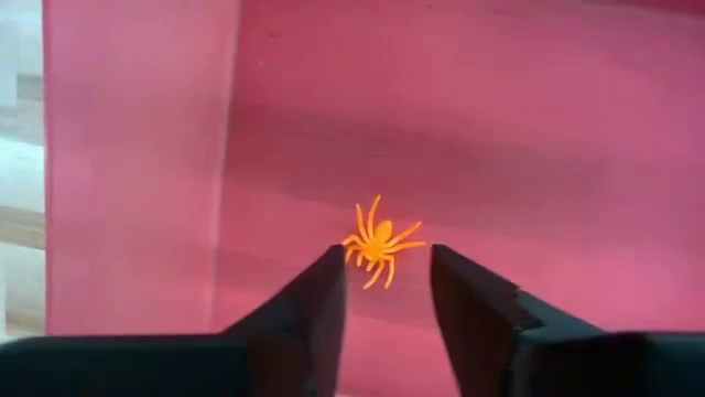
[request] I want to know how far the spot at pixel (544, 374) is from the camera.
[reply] Approximately 5.1 centimeters.
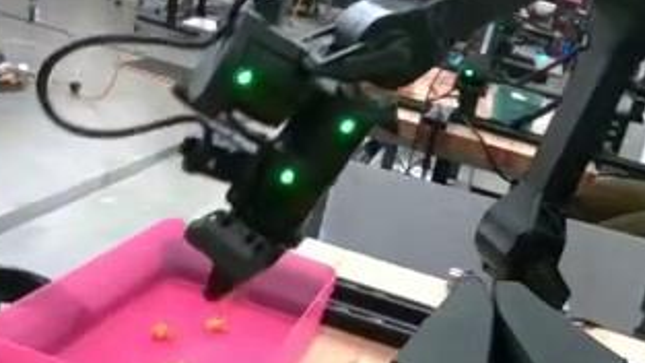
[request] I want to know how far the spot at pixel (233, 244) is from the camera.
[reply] Approximately 47.4 centimeters.
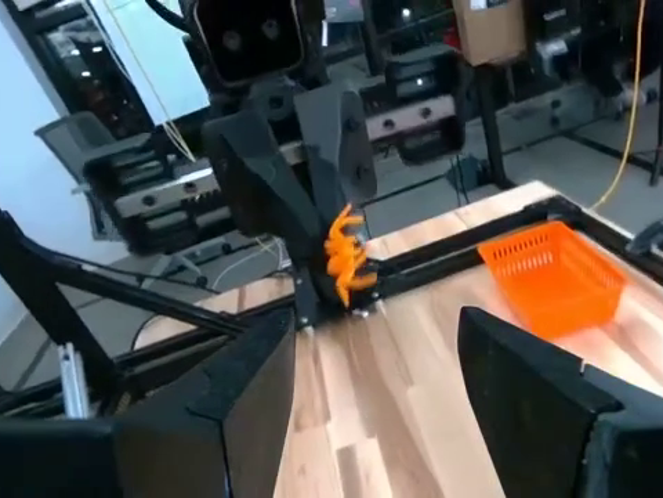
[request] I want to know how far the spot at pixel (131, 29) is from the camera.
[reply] Approximately 265.8 centimeters.
